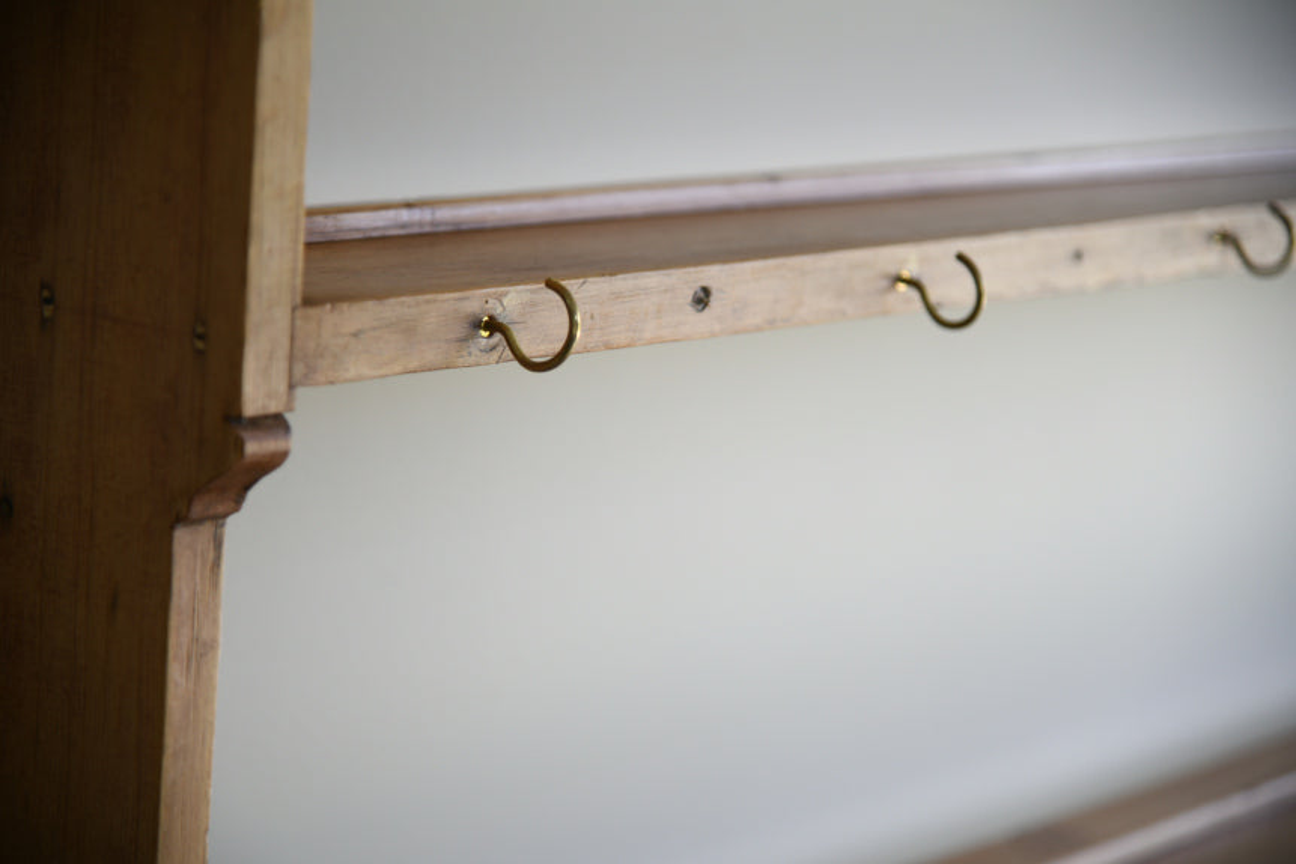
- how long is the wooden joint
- Around 0.047 meters.
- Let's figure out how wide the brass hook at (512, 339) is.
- Around 0.033 meters.
